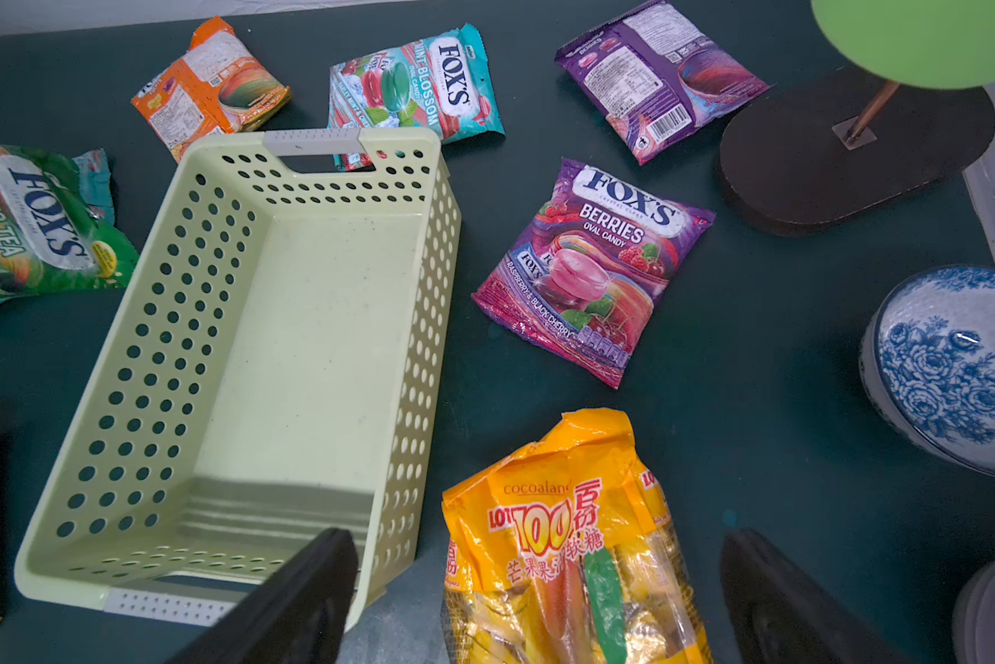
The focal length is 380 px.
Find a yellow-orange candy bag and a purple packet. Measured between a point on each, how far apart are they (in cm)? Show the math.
Yellow-orange candy bag: pixel (570, 595), depth ≈ 21.5 cm
Purple packet: pixel (653, 72), depth ≈ 36.4 cm
Offset in the image plane ≈ 38.0 cm
Depth offset = 36.4 - 21.5 = 14.9 cm
Total distance = √(offset in the image plane² + depth offset²) = √(38.0² + 14.9²) = 40.8 cm
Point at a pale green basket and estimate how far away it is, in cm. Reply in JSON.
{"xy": [250, 434], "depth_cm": 30.9}
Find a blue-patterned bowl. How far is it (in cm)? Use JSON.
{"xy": [965, 336], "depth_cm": 25.7}
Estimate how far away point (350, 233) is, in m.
0.361
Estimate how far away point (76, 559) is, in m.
0.238
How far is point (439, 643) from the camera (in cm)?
25.6
